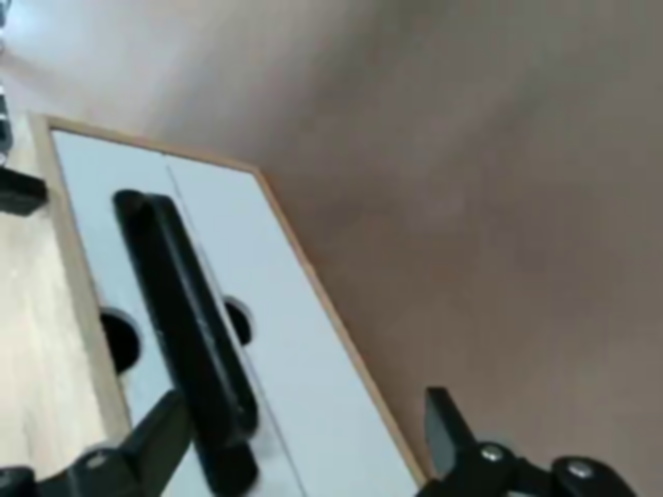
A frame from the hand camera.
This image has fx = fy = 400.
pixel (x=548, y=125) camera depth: 0.261 m
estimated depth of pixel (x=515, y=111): 0.274 m
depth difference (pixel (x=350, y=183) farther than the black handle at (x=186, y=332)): 0.140 m
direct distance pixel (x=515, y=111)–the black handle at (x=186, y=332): 0.254 m
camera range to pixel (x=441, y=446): 0.116 m
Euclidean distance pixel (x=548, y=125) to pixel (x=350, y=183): 0.160 m
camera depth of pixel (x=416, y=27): 0.321 m
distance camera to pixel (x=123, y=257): 0.245 m
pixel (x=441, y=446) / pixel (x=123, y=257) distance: 0.213 m
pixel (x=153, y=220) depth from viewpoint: 0.246 m
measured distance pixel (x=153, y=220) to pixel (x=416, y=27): 0.251 m
